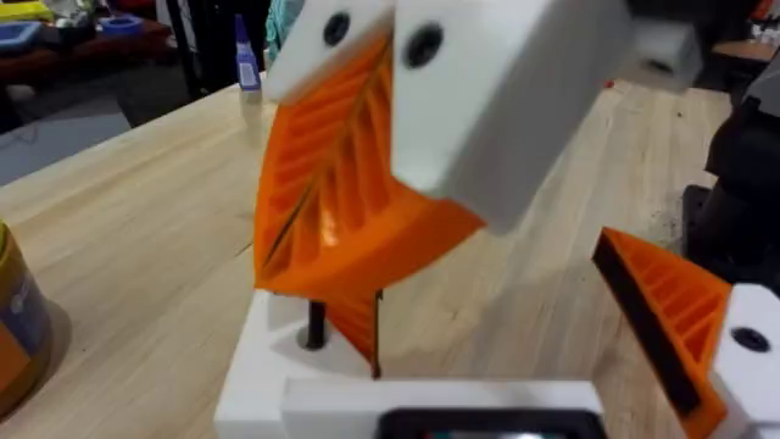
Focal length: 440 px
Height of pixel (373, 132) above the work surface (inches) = 10
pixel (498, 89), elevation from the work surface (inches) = 10
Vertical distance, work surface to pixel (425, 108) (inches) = 10
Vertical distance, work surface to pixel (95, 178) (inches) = 0
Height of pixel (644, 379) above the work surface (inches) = 0
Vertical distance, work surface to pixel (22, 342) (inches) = 2
